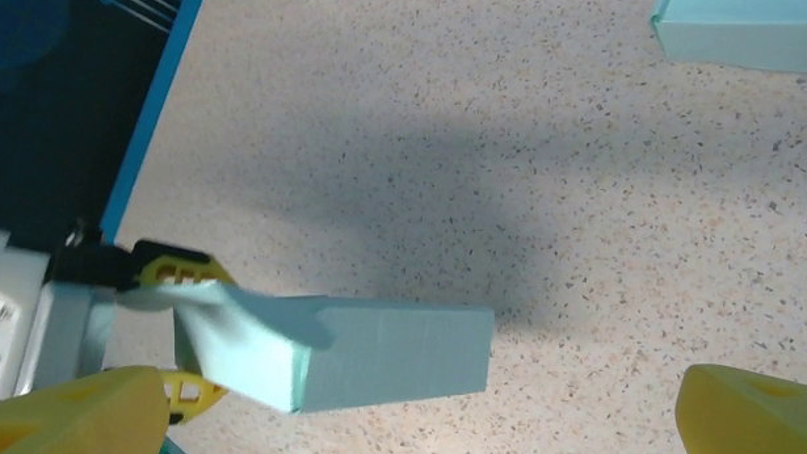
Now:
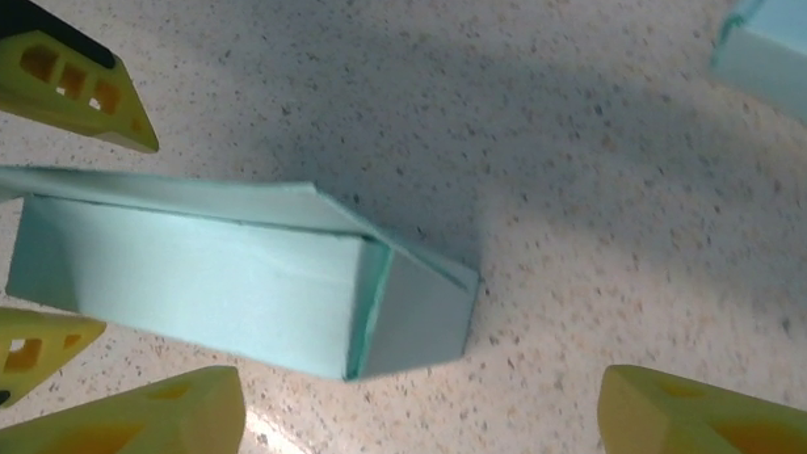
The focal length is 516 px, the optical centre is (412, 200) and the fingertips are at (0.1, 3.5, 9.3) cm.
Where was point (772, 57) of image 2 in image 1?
[689, 33]
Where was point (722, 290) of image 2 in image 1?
[720, 197]
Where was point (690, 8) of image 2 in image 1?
[643, 21]
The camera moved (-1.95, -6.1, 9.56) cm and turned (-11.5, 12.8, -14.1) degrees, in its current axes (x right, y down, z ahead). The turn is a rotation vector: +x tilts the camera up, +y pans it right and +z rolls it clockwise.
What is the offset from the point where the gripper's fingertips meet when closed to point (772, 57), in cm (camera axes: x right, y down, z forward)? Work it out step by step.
Same point in image 1: (689, 33)
Lens distortion: small
Corrected for the turn = (689, 33) rotated by (11.5, -12.8, 14.1) degrees = (612, -7)
Shift in x = 612 - 772 = -160 px
Pixels from centre = 612 - 412 = 200 px
Depth = (focal length × move right - pixels from centre × move ahead) / shift = (516 × (-1.95) - 200 × 9.56) / (-160) = (-1006.2 - 1912) / (-160) = -2918.2 / (-160) = 18.2 cm
Right of the camera ≈ 12.9 cm
Down from the camera ≈ -5.2 cm
Offset = (right, down, depth) - fingertips = (12.9, -5.2, 18.2) - (0.1, 3.5, 9.3) = (12.8, -8.7, 8.9) cm
Is that point where the fingertips would close? no
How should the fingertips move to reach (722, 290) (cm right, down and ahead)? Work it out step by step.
Same point in image 1: (720, 197)
Lens distortion: small
Corrected for the turn = (720, 197) rotated by (11.5, -12.8, 14.1) degrees = (587, 154)
Shift in y = 154 - 290 = -136 px
Pixels from centre = 154 - 200 = -46 px
Depth = (focal length × move down - pixels from centre × move ahead) / shift = (516 × (-6.1) - (-46) × 9.56) / (-136) = (-3147.6 - (-439.76)) / (-136) = -2707.84 / (-136) = 19.9 cm
Right of the camera = (x - centre x) × depth / focal length = (722 - 412) × 19.9 / 516 = 12.0 cm
Down from the camera = (y - centre y) × depth / focal length = (290 - 200) × 19.9 / 516 = 3.5 cm
Offset = (right, down, depth) - fingertips = (12.0, 3.5, 19.9) - (0.1, 3.5, 9.3) = (11.9, 0.0, 10.6) cm
Is that point where the fingertips would close? no
